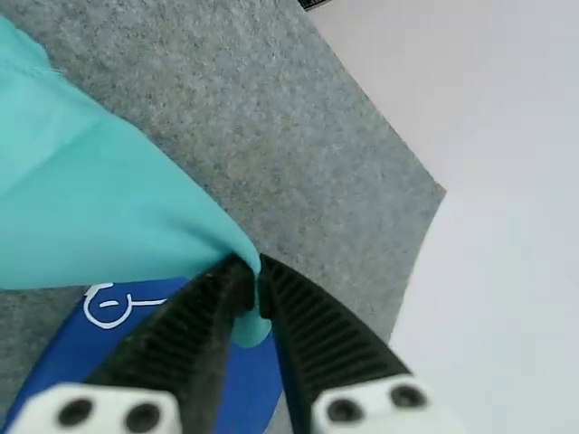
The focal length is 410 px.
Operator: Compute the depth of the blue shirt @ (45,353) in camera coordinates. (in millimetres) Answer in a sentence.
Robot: By my estimate, the blue shirt @ (45,353) is 243 millimeters from the camera.
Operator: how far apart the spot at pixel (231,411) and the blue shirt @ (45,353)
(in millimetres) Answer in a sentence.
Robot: The vector from the spot at pixel (231,411) to the blue shirt @ (45,353) has a length of 133 millimeters.
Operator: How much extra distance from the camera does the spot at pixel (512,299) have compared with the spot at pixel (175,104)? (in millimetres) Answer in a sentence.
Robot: Compared with the spot at pixel (175,104), the spot at pixel (512,299) is farther from the lens by 166 millimeters.
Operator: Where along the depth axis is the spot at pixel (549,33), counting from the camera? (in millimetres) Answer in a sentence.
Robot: The distance between the lens and the spot at pixel (549,33) is 609 millimeters.
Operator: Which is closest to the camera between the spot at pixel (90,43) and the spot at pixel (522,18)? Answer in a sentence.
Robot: Comparing the spot at pixel (90,43) and the spot at pixel (522,18), the smaller distance from the camera belongs to the spot at pixel (90,43).
